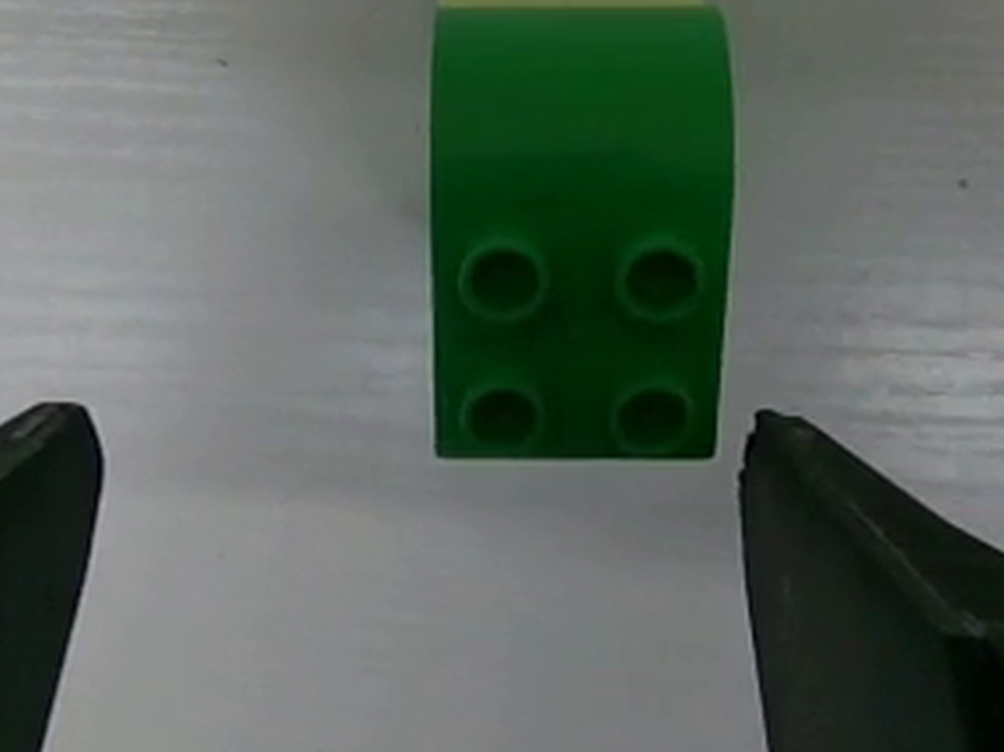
the dark green lego distance from viewpoint: 14.1 centimetres
the dark green lego - width: 3.0 centimetres
true length of the dark green lego: 4.8 centimetres
